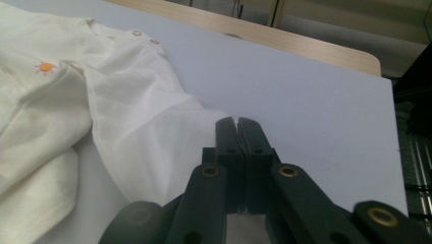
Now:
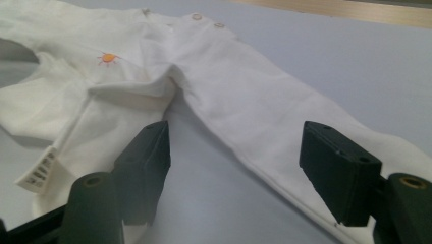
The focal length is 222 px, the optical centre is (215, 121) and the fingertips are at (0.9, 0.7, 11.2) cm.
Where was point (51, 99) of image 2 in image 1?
out of view
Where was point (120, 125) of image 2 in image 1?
[48, 131]
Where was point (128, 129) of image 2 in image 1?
[56, 135]
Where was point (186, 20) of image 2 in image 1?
[127, 35]
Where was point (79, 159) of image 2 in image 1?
[7, 160]
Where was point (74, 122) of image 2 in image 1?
[3, 129]
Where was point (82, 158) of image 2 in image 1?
[9, 159]
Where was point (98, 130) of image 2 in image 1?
[26, 136]
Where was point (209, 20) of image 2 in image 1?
[147, 37]
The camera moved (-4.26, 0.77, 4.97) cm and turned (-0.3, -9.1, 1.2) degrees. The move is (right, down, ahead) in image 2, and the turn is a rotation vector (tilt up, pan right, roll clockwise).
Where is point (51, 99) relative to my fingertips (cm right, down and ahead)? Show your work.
Match in image 1: out of view, so can't triangulate
Depth by eye ~ 23.5 cm
Right of the camera ~ -17.6 cm
Down from the camera ~ -2.4 cm
From the fingertips = (right, down, depth) - fingertips = (-17.6, -2.4, 23.5) - (0.9, 0.7, 11.2) = (-18.5, -3.1, 12.3) cm
Between the fingers? no
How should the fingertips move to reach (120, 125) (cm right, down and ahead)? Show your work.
Match in image 1: (48, 131)
Lens distortion: small, but the shift is too small to rely on once the turn is undone
Depth by eye ~ 16.0 cm
Right of the camera = (x - centre x) * depth / focal length = (120 - 215) * 16.0 / 222 = -6.8 cm
Down from the camera = (y - centre y) * depth / focal length = (125 - 121) * 16.0 / 222 = 0.3 cm
From the fingertips = (right, down, depth) - fingertips = (-6.8, 0.3, 16.0) - (0.9, 0.7, 11.2) = (-7.7, -0.4, 4.8) cm
Between the fingers? no
